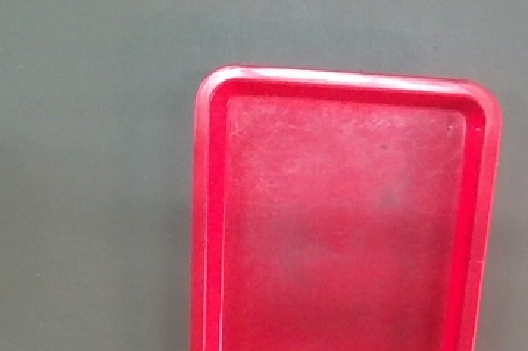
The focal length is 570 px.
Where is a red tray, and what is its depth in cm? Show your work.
Position in the image: (344, 191)
Edges: (193, 240), (482, 260)
Size in pixels = sqrt((482 - 193)**2 + (260 - 240)**2) = 290 px
True size ~ 26.1 cm
Distance from the camera = focal length * true size / size in pixels = 570 * 26.1 / 290 = 51.3 cm
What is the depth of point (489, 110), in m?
0.484
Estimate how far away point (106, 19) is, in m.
0.502
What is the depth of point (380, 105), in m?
0.512
